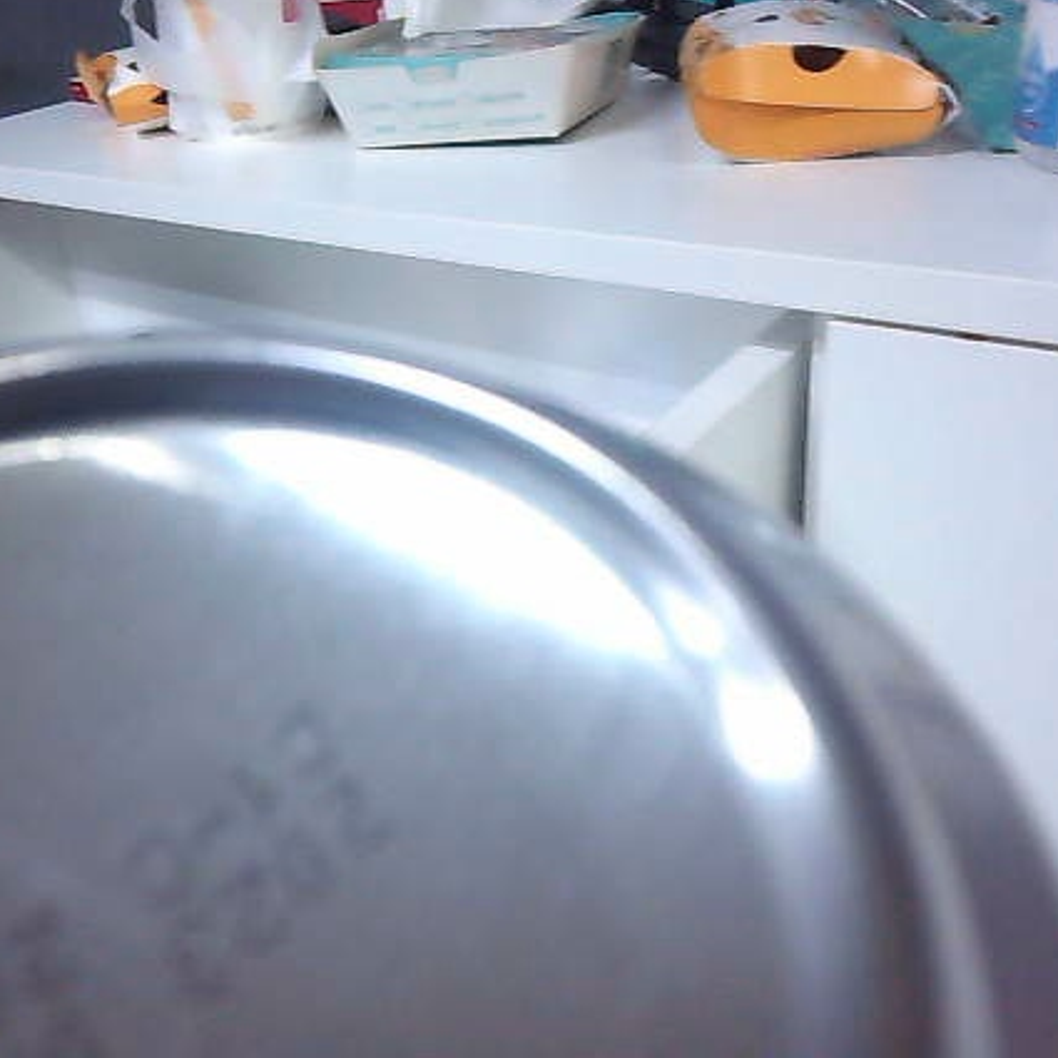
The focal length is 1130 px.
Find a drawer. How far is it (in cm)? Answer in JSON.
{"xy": [700, 374], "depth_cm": 41.1}
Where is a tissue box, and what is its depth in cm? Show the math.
Pixel: (484, 85)
Edges: (325, 87), (626, 74)
Size in the image = √((626 - 325)² + (87 - 74)²) = 301 px
Real size ≈ 14.7 cm
Depth = focal length × real size / size in the image = 1130 × 14.7 / 301 = 55.2 cm
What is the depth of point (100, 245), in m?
0.65
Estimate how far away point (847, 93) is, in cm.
42.2
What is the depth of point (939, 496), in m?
0.36
